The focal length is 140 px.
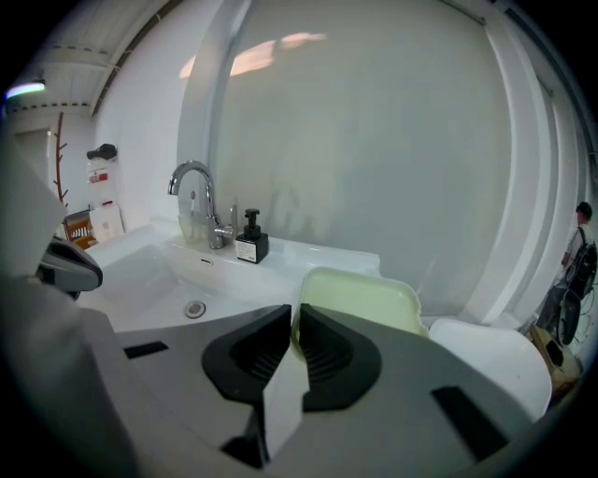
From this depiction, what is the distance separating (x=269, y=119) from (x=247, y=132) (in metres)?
0.105

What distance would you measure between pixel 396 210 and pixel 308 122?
446 millimetres

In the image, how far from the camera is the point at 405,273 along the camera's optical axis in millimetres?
513

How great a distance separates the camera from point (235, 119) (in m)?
0.458

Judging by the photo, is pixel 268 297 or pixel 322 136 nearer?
pixel 268 297

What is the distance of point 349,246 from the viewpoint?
52.9cm

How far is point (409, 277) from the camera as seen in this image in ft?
1.687

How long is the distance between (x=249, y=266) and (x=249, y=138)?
1.603 ft

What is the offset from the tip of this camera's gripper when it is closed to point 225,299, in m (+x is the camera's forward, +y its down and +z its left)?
(0.280, 0.139, 0.221)

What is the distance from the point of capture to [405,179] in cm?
40.9

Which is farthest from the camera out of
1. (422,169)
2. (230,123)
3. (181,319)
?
(230,123)

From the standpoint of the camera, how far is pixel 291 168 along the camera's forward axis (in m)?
0.485

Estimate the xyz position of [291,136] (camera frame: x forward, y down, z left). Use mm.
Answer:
(448, -364, 31)

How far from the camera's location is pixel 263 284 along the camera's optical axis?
14.19 inches

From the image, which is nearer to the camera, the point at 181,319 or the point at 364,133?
the point at 181,319

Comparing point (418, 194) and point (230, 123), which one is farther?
point (230, 123)

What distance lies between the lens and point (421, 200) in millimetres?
415

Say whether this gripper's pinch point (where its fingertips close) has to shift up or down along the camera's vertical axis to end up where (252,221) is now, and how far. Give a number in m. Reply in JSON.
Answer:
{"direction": "up", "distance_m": 0.093}

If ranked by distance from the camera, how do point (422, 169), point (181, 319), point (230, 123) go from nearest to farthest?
point (181, 319), point (422, 169), point (230, 123)

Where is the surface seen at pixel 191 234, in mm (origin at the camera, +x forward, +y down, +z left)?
(414, -8, 371)

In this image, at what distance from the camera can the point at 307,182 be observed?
490 millimetres

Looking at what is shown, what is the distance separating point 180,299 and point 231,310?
185 millimetres

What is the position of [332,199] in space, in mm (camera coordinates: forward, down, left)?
(491, -136, -117)

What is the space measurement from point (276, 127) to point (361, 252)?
0.535 metres

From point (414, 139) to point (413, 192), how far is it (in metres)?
0.194

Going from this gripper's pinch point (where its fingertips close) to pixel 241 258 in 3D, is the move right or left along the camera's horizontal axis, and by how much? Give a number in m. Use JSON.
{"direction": "left", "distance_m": 0.151}

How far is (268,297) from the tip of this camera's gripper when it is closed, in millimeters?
290
